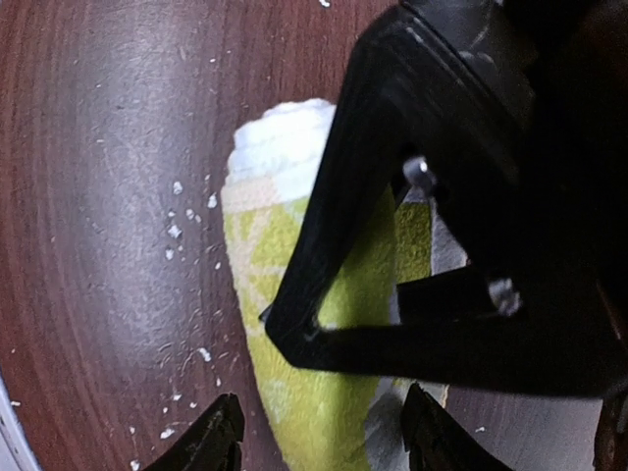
[INFO] the towel @ (335, 421) lateral displacement: Right: 3 mm
